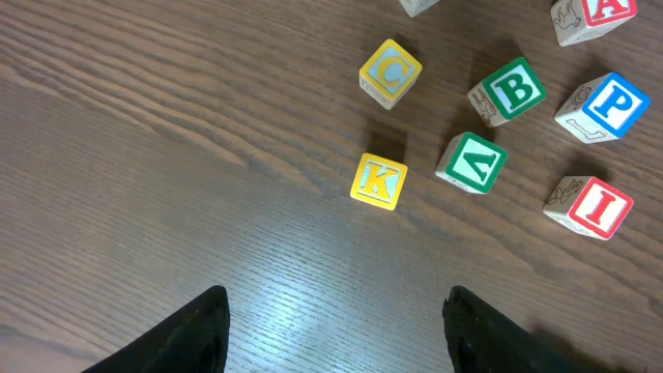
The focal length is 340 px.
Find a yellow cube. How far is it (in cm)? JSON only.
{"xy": [380, 172], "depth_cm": 21.4}
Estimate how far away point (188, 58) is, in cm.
25.5
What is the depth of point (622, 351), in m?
0.233
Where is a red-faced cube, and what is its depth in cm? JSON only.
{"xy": [587, 206], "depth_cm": 20.5}
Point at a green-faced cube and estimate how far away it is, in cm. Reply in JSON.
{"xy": [510, 92], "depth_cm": 20.7}
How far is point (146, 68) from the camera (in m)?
0.258
